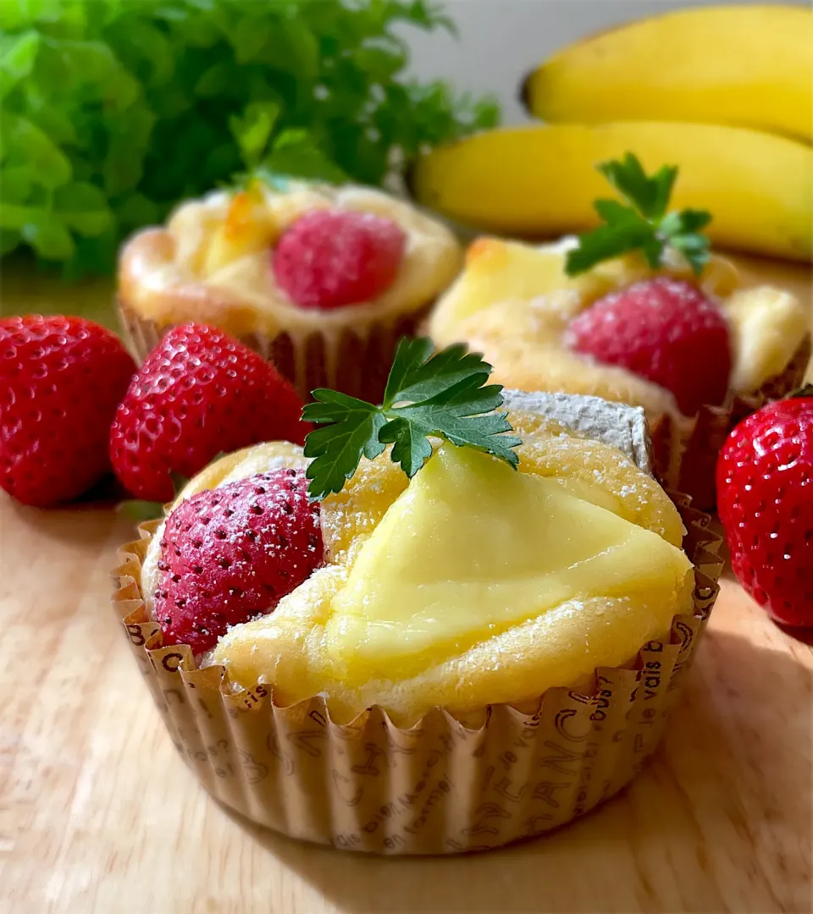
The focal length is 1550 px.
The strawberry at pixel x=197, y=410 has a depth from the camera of 23cm.
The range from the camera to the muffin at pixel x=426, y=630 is 18cm.
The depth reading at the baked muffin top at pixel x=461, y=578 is 19cm.
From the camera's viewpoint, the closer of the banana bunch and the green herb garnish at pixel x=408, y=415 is the green herb garnish.
